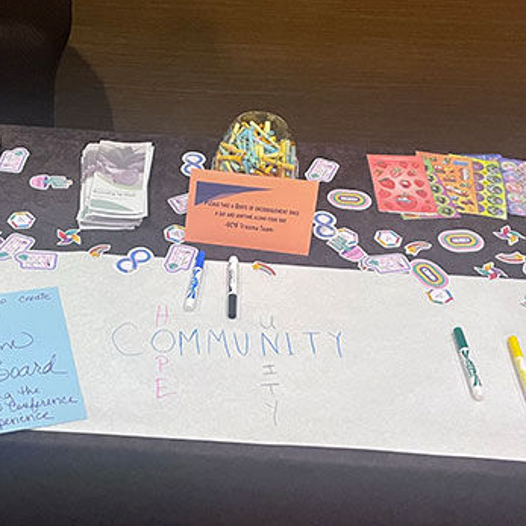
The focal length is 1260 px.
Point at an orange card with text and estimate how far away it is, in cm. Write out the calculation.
Pixel: (250, 211)
Edges: (188, 205), (313, 217)
Span in pixels = sqrt((313 - 188)^2 + (217 - 205)^2) = 126 px
Actual span ≈ 20.1 cm
Depth = focal length * actual span / span in pixels = 1260 * 20.1 / 126 = 201.0 cm
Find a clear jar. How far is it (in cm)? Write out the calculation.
Pixel: (258, 146)
Edges: (217, 146), (294, 147)
Span in pixels = sqrt((294 - 217)^2 + (147 - 146)^2) = 77 px
Actual span ≈ 13.1 cm
Depth = focal length * actual span / span in pixels = 1260 * 13.1 / 77 = 214.4 cm
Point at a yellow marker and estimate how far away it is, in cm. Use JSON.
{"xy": [523, 373], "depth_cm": 185.5}
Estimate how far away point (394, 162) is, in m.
2.266
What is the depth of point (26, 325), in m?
1.909
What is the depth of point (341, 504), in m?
1.794
